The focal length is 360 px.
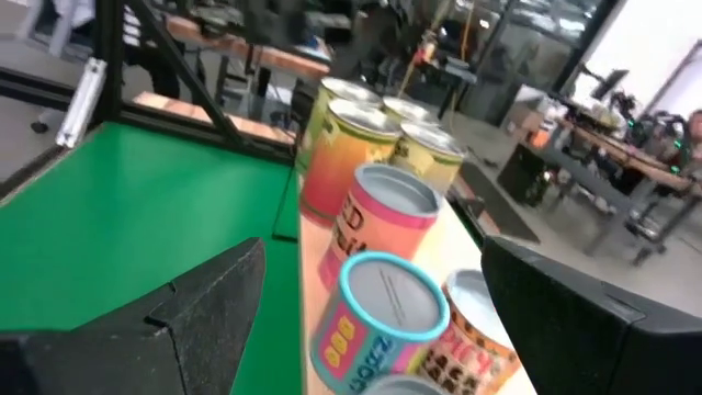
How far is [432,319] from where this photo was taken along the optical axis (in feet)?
0.606

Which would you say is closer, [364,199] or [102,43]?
[364,199]

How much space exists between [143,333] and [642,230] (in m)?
4.125

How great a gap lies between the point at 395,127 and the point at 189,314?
265mm

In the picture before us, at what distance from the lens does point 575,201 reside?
3767 mm

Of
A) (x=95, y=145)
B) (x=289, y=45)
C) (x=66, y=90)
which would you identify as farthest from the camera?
(x=66, y=90)

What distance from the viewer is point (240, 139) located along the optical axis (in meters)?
0.677

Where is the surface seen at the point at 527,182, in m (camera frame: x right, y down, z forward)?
(1.715, -0.130, 3.447)

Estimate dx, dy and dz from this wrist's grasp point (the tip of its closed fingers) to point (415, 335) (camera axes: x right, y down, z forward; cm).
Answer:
(2.0, 4.7, 5.9)

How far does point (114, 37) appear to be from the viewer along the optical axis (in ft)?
1.828

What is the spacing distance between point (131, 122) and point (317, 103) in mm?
448

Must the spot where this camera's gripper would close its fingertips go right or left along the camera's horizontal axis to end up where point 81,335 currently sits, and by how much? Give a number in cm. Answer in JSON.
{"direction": "left", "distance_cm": 4.2}

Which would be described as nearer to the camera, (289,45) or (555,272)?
(555,272)

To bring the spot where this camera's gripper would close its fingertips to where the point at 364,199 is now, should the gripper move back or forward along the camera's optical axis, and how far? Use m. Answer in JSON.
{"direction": "forward", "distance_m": 0.110}

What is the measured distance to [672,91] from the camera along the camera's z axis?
316.7 cm

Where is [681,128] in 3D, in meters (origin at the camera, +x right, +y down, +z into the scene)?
(2.662, -0.538, 2.834)

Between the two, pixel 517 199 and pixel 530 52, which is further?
pixel 530 52

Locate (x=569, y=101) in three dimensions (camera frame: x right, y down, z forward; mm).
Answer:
(2394, -1030, 3855)

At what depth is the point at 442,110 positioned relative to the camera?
190.04 inches

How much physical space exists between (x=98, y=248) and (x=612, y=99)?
429.9 centimetres

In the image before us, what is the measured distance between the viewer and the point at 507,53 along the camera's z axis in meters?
4.779

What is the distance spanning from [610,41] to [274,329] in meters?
5.160

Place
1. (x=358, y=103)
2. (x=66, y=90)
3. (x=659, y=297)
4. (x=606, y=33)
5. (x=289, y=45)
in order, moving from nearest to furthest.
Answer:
(x=358, y=103) < (x=289, y=45) < (x=66, y=90) < (x=659, y=297) < (x=606, y=33)

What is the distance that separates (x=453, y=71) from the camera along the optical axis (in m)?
4.510

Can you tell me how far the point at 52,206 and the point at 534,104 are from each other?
5575 mm

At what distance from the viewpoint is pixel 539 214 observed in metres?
3.344

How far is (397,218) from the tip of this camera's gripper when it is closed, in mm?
109
